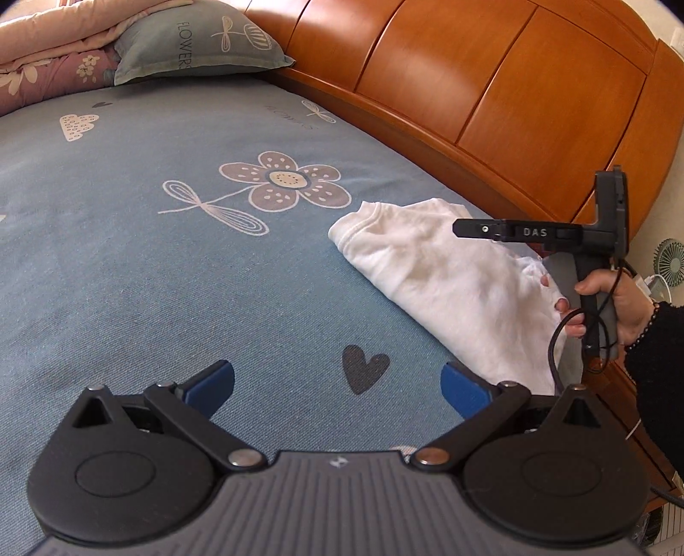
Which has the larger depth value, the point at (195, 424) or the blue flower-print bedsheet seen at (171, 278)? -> blue flower-print bedsheet seen at (171, 278)
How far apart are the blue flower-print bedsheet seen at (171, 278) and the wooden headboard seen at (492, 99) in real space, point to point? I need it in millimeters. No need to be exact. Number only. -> 596
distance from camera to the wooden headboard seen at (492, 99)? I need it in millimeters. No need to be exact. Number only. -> 468
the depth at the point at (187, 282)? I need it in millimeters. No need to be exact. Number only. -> 215
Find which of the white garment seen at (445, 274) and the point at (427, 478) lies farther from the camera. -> white garment seen at (445, 274)
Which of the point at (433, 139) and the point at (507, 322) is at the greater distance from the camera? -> point at (433, 139)
